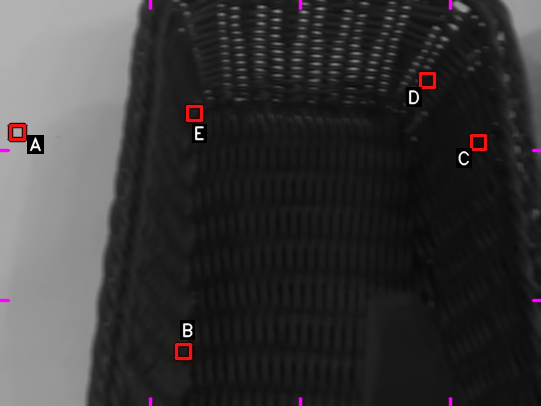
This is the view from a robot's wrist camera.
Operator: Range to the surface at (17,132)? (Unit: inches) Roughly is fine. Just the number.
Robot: 21
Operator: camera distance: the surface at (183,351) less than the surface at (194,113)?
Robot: Yes
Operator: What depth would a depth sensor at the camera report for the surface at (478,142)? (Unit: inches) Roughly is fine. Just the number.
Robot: 18
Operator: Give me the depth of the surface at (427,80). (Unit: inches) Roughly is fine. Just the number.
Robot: 21
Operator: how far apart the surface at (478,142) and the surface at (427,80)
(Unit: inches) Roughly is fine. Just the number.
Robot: 3
